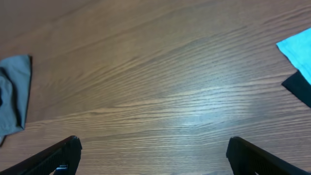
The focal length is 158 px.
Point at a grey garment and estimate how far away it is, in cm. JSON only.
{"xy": [15, 92], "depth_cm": 53.1}
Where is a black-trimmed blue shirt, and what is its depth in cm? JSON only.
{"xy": [298, 48], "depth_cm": 29.3}
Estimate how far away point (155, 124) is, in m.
0.362
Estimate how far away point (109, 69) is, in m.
0.445
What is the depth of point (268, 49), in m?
0.313
